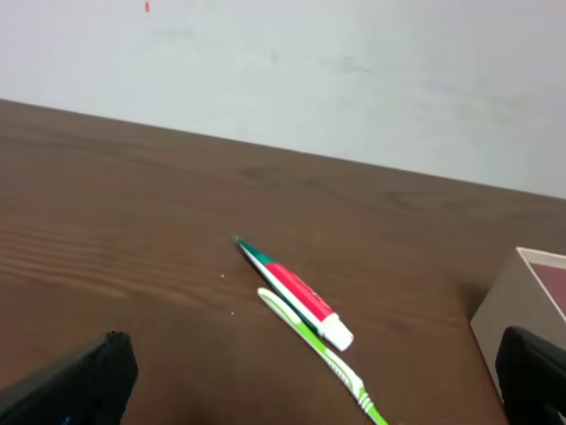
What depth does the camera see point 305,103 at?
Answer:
58.3 centimeters
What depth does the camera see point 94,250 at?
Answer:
35.8 centimeters
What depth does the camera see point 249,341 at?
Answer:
29.9 centimeters
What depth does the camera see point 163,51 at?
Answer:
55.8 centimeters
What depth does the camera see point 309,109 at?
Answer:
58.7 centimeters
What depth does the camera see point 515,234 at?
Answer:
51.1 centimeters
